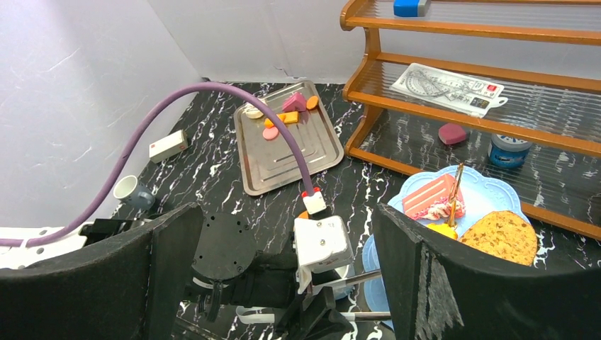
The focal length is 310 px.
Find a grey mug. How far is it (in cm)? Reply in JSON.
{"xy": [130, 191], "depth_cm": 76.3}
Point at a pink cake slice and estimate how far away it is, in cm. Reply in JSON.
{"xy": [427, 205], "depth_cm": 36.3}
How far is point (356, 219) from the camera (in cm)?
63.2
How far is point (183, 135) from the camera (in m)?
0.919
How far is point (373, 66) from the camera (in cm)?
64.3
